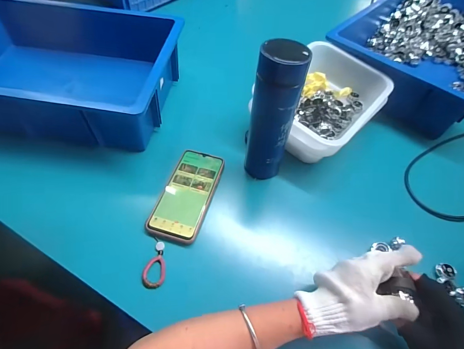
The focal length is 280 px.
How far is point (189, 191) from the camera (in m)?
0.46
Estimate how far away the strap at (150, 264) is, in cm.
39.7
